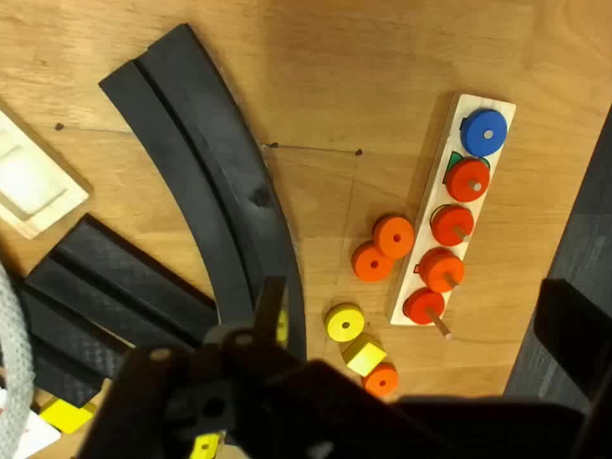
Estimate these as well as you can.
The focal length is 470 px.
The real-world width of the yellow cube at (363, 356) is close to 33 mm.
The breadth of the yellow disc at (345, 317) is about 36 mm.
